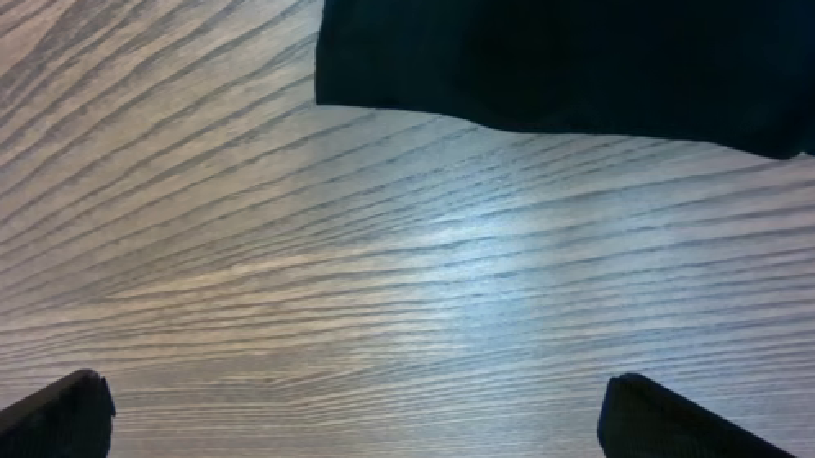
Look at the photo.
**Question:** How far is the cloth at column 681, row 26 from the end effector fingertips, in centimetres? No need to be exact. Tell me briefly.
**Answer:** 12 centimeters from the fingertips.

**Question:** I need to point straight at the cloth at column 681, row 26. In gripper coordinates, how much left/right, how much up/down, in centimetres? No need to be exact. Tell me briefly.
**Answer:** The gripper should go 8 centimeters right and 6 centimeters up.

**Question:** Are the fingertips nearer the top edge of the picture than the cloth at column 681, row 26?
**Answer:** No.

